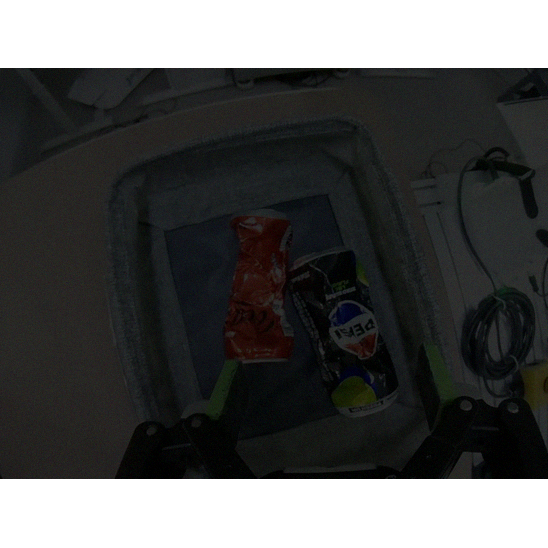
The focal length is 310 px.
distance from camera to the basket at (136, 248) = 24 cm
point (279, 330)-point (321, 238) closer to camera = Point (279, 330)
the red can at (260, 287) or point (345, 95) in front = The red can at (260, 287)
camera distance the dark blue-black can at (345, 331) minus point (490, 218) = -14 cm
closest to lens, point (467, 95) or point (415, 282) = Point (415, 282)
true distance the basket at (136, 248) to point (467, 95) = 184 cm
